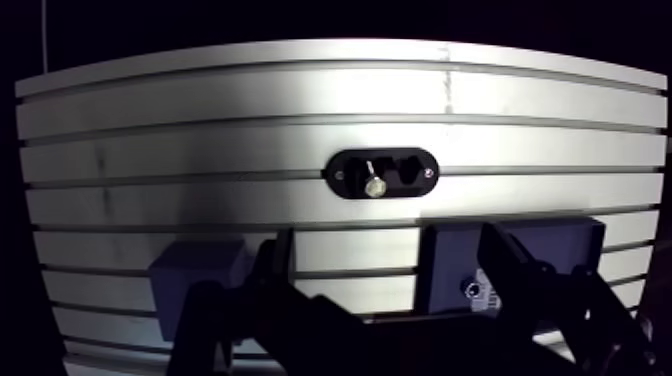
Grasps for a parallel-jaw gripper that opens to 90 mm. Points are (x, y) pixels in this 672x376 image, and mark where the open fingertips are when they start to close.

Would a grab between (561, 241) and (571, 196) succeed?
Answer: Yes

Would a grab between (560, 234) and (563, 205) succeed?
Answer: Yes

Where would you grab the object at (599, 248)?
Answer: [[557, 231], [560, 208]]

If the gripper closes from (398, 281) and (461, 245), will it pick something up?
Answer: Yes

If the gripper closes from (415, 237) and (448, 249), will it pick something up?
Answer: Yes

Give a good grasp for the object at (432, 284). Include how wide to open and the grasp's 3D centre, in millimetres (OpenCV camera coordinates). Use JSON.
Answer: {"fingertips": [[411, 250], [451, 267]], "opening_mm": 49, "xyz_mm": [108, 66, 362]}

